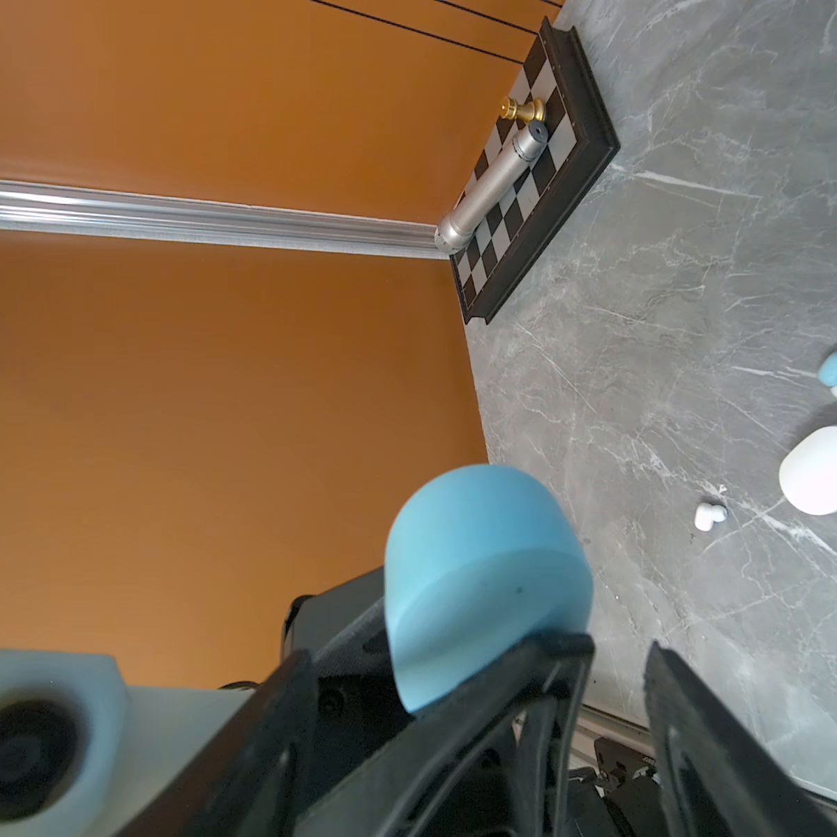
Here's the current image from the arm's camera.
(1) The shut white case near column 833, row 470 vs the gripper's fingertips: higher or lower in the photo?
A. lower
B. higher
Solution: B
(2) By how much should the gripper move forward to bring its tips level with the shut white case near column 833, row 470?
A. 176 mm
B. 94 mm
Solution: A
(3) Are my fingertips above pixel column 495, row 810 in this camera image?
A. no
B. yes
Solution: B
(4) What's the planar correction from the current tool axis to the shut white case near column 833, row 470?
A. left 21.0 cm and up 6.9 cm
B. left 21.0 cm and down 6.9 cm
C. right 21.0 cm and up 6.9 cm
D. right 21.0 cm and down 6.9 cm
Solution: D
